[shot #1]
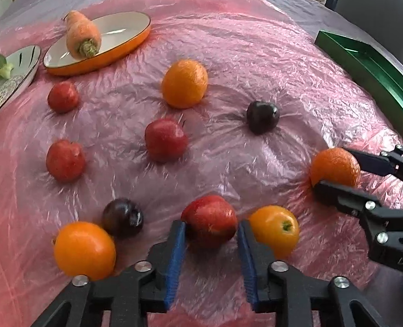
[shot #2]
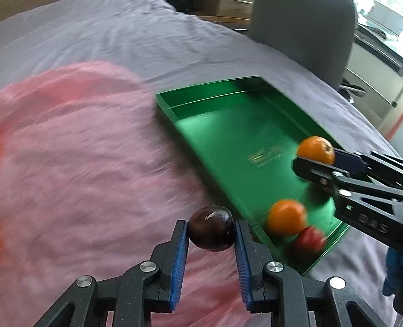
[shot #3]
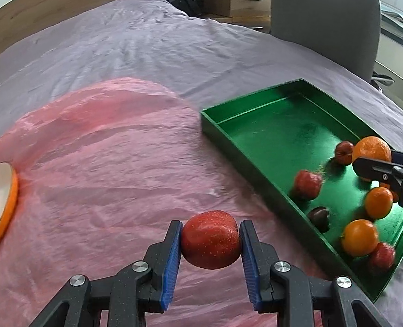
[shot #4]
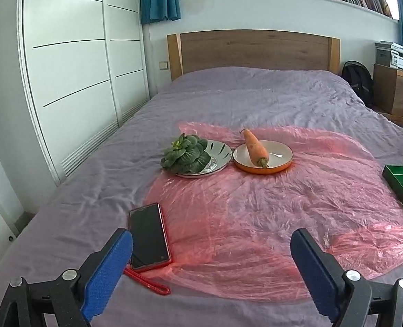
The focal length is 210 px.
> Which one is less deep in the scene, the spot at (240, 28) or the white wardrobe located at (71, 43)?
the white wardrobe located at (71, 43)
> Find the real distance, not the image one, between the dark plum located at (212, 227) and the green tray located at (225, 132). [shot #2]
0.216 m
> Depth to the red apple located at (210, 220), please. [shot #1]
0.117 m
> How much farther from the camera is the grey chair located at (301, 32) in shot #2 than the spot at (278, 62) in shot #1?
0.279 m
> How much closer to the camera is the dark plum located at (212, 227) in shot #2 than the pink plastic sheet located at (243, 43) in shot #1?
0.134 m
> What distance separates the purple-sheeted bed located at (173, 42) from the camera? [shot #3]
0.575 m
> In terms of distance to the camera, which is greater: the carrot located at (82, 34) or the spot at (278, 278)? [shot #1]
the carrot located at (82, 34)
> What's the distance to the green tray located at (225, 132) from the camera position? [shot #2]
0.305 m
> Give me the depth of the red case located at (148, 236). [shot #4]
0.376 m
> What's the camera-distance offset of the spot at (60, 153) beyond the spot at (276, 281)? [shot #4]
0.633 m
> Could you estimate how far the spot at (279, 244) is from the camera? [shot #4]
0.325 m
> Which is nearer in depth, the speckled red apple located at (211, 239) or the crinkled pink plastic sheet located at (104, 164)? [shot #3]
the speckled red apple
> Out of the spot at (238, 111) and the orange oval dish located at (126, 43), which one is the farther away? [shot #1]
the orange oval dish located at (126, 43)
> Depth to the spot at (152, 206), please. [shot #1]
0.138 m
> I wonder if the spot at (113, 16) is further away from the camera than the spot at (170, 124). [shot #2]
yes
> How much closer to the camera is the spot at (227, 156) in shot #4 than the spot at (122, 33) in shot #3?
0.118 m
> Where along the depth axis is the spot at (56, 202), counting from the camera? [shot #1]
0.128 m
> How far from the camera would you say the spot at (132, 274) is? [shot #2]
0.072 m
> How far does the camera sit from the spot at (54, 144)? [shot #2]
0.237 m
